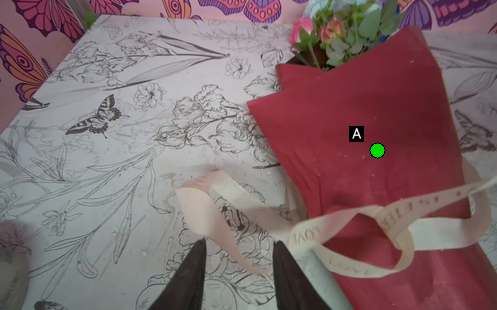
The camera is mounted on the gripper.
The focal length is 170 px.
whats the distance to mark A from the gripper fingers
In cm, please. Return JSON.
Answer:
{"answer_cm": 22.0}
